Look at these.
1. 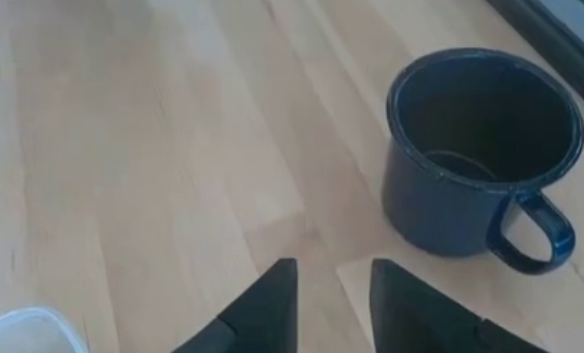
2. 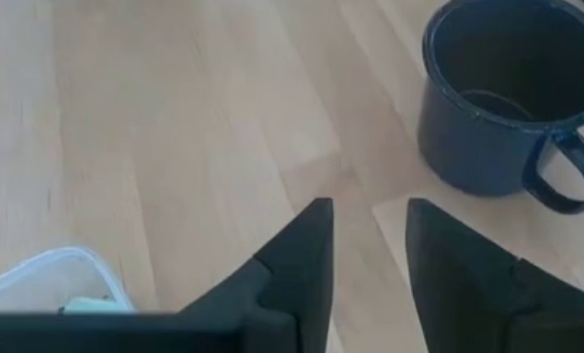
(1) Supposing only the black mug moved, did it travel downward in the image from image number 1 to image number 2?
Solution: No
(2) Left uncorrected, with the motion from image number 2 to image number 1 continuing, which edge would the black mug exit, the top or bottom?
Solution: Bottom
